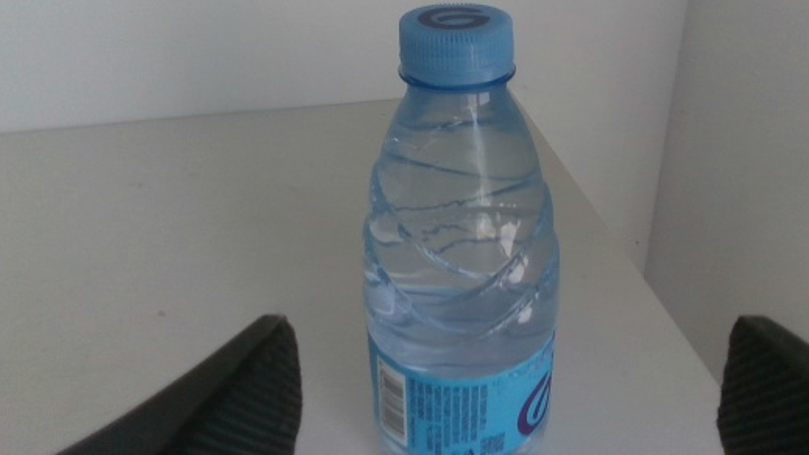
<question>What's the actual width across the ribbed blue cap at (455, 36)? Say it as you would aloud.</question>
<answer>three centimetres</answer>
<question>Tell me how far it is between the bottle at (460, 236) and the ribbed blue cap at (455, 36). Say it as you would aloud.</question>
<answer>six centimetres</answer>
